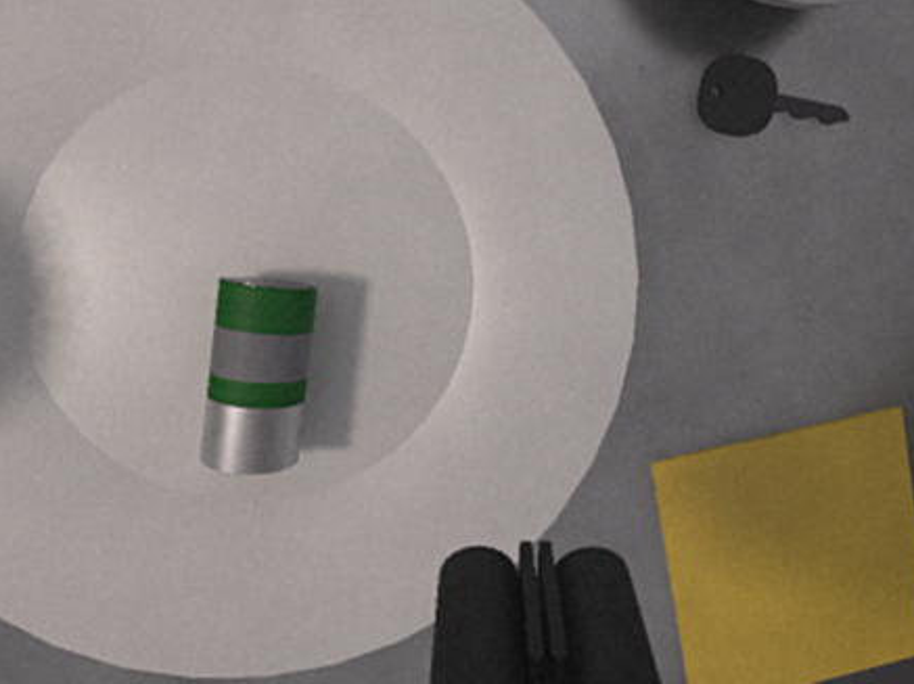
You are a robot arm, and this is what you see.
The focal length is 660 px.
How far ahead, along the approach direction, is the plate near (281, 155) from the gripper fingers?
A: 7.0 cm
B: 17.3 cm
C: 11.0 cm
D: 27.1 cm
C
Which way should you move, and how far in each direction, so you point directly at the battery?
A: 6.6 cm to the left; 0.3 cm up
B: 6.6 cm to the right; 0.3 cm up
A
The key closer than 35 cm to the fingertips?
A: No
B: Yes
B
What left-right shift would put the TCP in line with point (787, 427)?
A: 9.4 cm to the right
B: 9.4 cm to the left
A
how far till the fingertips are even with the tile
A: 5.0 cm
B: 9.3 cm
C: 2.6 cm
B
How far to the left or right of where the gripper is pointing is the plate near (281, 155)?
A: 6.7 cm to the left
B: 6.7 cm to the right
A
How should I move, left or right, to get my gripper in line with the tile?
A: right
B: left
A
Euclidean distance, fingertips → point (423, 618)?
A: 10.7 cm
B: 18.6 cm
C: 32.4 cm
A
